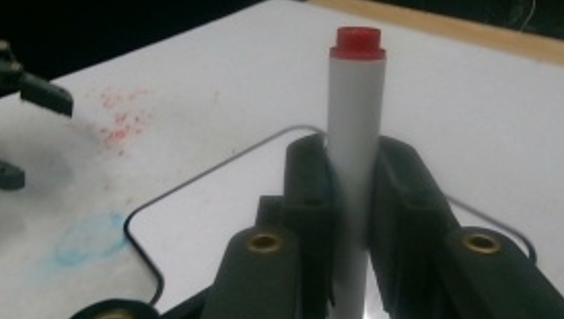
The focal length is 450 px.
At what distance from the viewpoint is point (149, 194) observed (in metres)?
0.325

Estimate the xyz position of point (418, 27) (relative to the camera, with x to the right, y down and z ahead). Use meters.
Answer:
(0.168, -0.162, 0.539)

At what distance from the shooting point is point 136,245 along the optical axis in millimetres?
278

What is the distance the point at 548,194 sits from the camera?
264 millimetres

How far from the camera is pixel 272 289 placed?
0.060 meters

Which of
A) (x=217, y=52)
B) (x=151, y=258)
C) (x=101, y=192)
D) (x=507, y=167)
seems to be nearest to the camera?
(x=151, y=258)

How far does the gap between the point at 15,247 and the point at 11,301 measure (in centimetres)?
4.8

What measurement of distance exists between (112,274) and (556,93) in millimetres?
357

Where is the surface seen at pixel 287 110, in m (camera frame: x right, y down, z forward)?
(0.005, -0.043, 0.393)

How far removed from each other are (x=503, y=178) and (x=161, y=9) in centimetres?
97.9

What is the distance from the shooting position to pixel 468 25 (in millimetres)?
536

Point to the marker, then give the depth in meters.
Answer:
[353, 134], 0.087 meters

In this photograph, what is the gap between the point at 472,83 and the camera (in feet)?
1.271

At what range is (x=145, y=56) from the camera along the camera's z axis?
54.5 centimetres

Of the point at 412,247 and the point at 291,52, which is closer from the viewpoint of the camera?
the point at 412,247

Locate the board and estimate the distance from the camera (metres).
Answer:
(215,213), 0.292 metres

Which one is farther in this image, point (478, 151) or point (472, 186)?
point (478, 151)

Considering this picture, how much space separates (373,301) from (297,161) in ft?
0.497

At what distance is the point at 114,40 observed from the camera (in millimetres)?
1030
